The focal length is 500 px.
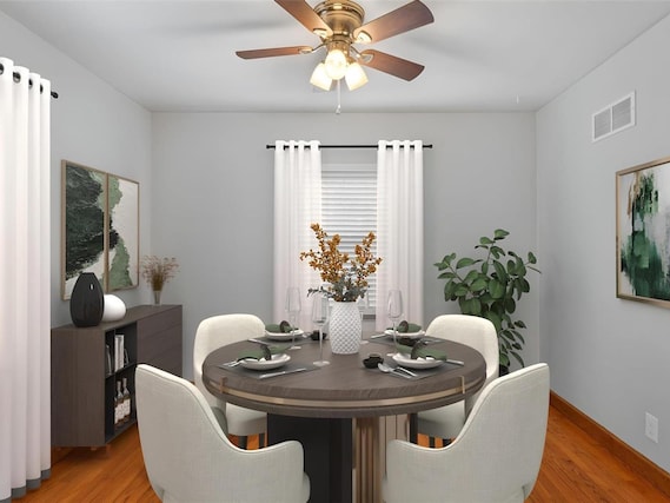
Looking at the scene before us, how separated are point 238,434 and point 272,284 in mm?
2290

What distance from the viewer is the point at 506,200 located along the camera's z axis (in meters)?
4.74

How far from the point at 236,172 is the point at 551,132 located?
2.87m

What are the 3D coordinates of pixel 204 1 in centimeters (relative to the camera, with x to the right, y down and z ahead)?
(-69, -132, 263)

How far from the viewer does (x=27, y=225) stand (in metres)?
2.73

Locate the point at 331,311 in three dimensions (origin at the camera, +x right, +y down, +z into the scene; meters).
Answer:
(-0.02, 0.28, 2.31)

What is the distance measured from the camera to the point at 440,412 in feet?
8.14

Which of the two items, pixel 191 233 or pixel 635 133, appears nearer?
pixel 635 133

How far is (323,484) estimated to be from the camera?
2060 mm

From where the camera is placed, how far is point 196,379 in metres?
2.86

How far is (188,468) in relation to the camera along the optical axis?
1581mm

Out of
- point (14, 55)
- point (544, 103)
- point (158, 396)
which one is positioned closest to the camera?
point (158, 396)

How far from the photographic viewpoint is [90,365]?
3.09m

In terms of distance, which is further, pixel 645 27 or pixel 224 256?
pixel 224 256

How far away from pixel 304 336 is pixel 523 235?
2920 millimetres

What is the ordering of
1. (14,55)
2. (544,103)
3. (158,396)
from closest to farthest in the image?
1. (158,396)
2. (14,55)
3. (544,103)

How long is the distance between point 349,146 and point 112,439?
120 inches

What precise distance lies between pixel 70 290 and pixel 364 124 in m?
2.88

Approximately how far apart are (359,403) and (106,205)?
2.99 meters

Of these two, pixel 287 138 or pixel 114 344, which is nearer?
pixel 114 344

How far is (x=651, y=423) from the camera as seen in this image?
9.64ft

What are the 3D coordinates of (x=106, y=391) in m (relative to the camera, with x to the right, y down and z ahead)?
(-1.51, 0.92, 3.29)

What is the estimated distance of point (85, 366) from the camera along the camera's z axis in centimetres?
309
